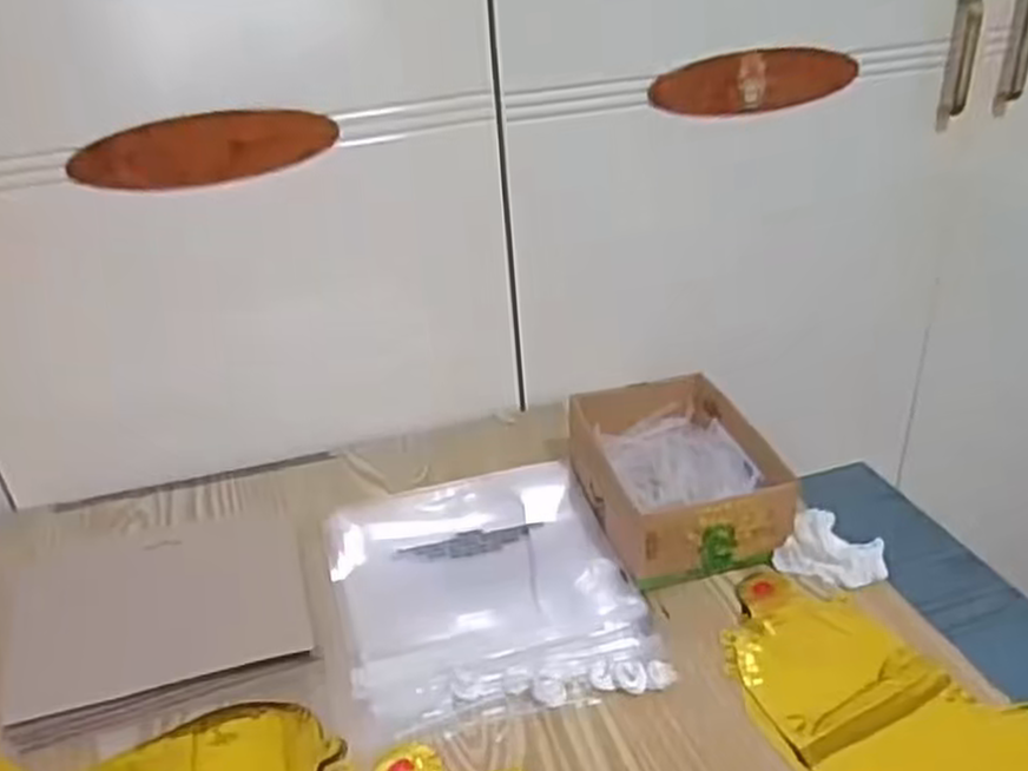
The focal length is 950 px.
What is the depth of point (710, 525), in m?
0.714
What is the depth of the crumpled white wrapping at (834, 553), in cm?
68.2
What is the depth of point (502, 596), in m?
0.681
